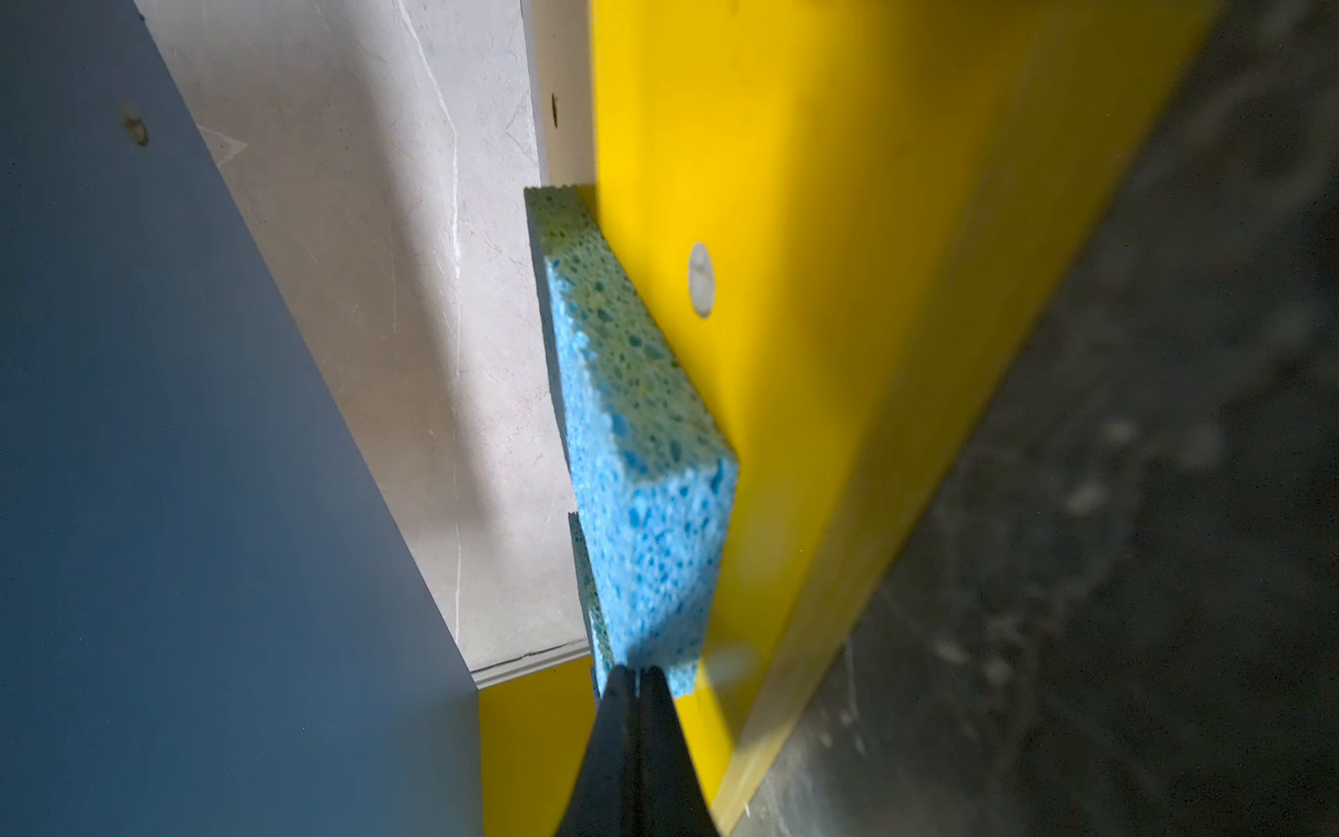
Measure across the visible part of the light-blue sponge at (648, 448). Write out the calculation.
Physical span ≈ 8.9 cm
Edge pixels: (622, 268), (685, 693)
Span in the image = √((685 − 622)² + (693 − 268)²) = 430 px
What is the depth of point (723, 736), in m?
0.093
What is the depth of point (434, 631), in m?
0.344
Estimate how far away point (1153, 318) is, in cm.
2.9
